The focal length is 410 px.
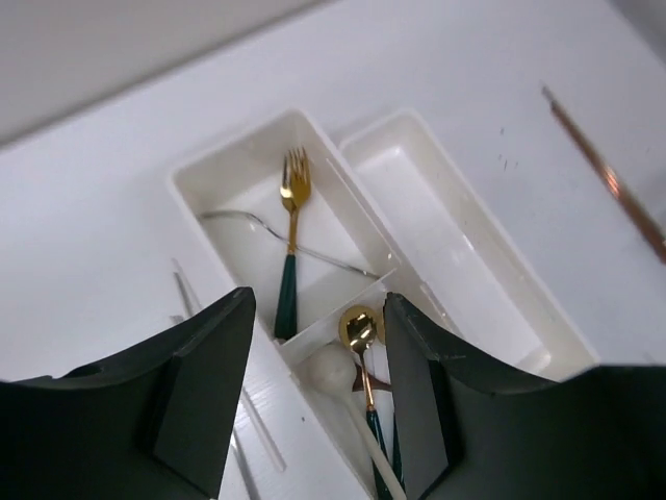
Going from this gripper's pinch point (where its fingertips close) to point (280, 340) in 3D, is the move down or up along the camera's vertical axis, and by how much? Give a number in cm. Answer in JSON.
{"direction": "down", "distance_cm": 6.6}

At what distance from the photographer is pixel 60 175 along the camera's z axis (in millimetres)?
421

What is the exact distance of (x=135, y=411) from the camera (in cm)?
6.3

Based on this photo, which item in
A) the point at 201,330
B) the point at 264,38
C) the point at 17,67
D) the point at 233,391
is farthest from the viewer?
the point at 264,38

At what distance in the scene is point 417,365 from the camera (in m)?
0.089

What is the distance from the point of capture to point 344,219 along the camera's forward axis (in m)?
0.426

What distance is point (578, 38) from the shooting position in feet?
1.774

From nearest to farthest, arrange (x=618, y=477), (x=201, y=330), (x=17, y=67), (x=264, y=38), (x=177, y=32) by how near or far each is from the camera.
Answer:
(x=618, y=477) → (x=201, y=330) → (x=17, y=67) → (x=177, y=32) → (x=264, y=38)

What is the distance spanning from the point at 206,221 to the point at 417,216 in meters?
0.227

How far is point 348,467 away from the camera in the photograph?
1.158 feet

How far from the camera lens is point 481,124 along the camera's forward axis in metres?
0.493

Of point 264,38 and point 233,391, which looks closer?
point 233,391

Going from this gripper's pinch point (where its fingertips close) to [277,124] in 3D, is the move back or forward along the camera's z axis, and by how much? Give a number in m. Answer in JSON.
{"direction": "forward", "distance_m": 0.230}

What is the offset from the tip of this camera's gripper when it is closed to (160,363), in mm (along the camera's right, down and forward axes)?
(-28, 5, -70)

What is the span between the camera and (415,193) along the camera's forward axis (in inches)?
18.07

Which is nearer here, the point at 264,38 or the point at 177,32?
the point at 177,32

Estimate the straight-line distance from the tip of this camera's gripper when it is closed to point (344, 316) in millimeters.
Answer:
244

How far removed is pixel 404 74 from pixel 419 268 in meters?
0.276

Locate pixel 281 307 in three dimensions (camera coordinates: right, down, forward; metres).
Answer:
(-0.050, 0.052, 0.398)

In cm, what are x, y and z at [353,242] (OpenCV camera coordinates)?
(2.2, -1.2, 43.9)

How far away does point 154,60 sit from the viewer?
0.438 m

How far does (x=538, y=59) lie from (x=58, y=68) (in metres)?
0.550

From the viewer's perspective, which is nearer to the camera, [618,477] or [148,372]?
[618,477]

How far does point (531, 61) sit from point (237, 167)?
406mm

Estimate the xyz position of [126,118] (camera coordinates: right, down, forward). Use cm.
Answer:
(-22.6, -14.8, 44.3)

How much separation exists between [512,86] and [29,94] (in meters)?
0.534

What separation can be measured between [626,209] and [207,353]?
1.808 ft
